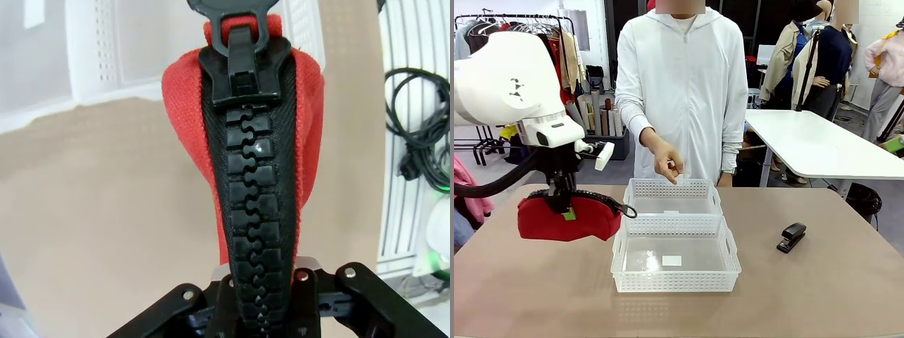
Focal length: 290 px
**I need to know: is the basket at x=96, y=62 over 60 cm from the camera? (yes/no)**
No

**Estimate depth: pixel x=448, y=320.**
118.9 cm

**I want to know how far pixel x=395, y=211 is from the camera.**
47.1 cm

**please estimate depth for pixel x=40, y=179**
34.5 cm

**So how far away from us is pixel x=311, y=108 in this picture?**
10.7 cm

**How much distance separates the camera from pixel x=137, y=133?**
31.9 cm

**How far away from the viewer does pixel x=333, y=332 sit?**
38.8 cm

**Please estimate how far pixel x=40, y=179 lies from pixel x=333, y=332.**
48.2 cm

